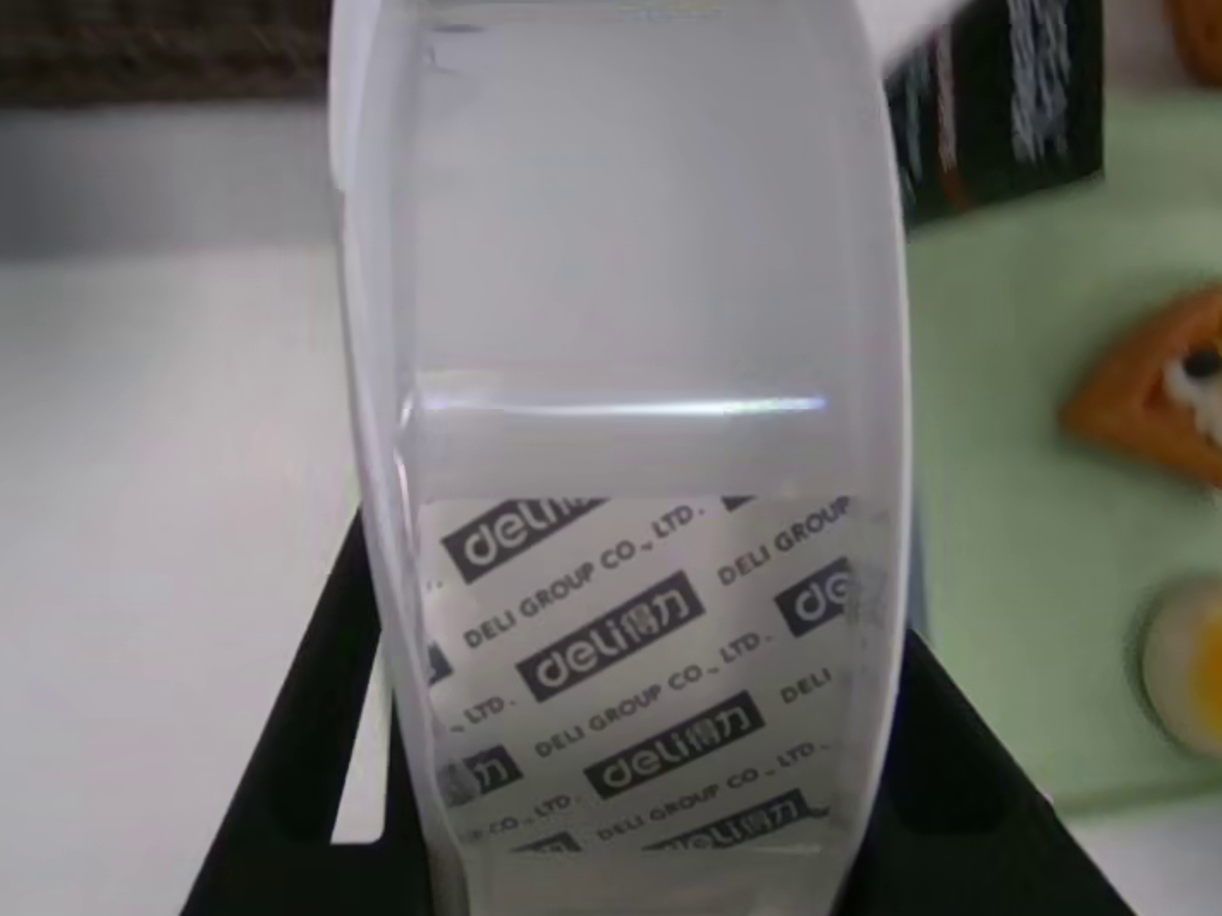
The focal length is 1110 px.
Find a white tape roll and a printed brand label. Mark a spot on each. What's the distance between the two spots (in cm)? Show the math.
White tape roll: at (633, 432), depth ≈ 7.7 cm
Printed brand label: at (641, 671), depth ≈ 8.0 cm
Difference across the image ≈ 1.7 cm
Depth difference = 8.0 − 7.7 = 0.3 cm
Distance = √(difference across the image² + depth difference²) = √(1.7² + 0.3²) = 1.7 cm
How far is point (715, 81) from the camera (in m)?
0.087
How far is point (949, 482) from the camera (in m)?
0.406
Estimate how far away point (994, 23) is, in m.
0.304
